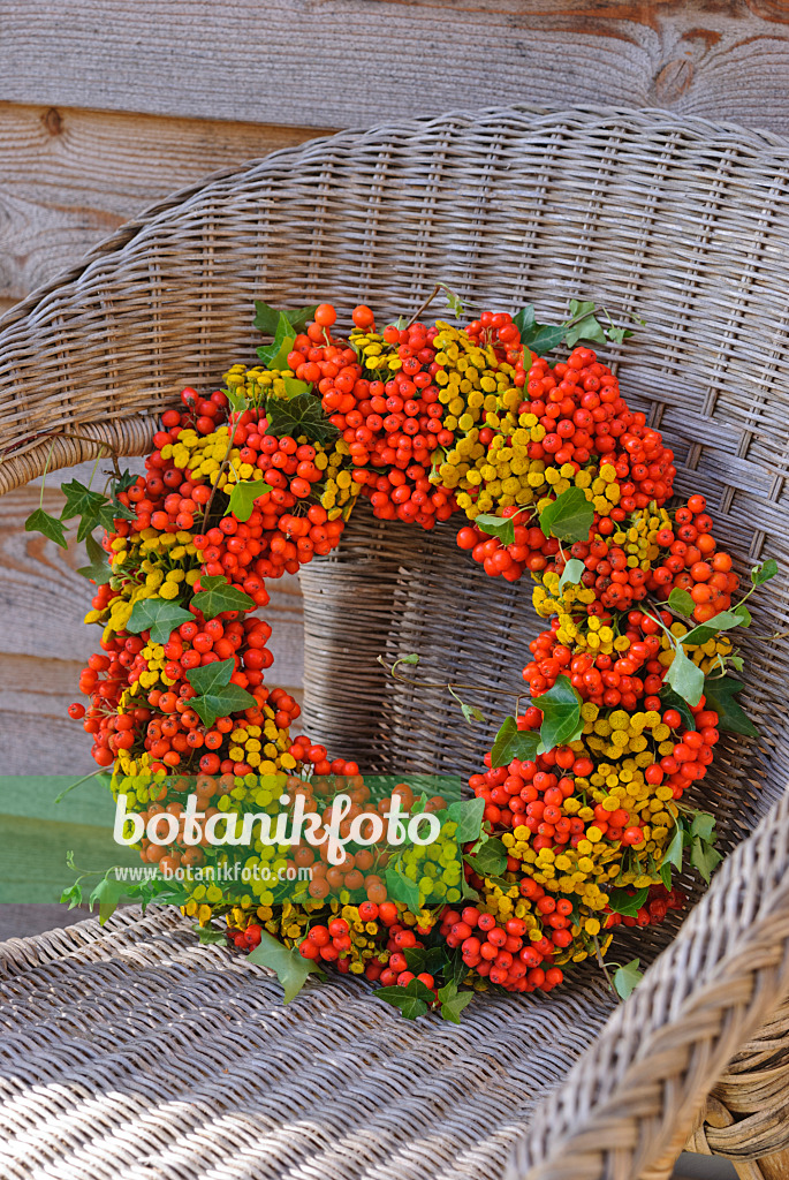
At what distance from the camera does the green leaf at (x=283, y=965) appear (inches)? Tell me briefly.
Looks like 25.1 in.
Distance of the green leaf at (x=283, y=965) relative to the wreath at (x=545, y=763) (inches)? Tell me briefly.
roughly 6.2 in
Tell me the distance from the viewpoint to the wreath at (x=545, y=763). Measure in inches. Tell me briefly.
25.5 in or so.
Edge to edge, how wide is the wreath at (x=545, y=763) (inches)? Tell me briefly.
My estimate is 13.7 in.
